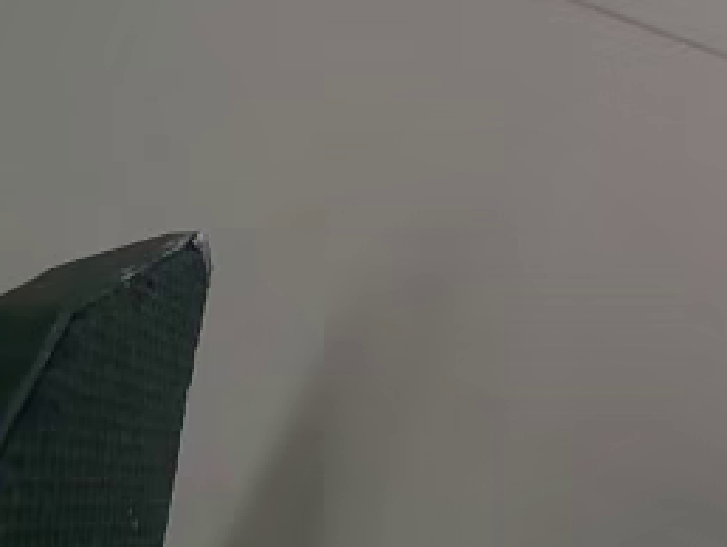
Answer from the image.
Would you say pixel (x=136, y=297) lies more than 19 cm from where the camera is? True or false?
False
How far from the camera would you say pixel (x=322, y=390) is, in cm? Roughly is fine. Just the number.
15
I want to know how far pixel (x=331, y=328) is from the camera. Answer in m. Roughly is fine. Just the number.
0.16
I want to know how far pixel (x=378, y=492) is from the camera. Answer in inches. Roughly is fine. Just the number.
6
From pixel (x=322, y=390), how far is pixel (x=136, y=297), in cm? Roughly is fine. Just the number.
7
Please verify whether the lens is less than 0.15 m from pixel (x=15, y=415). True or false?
True
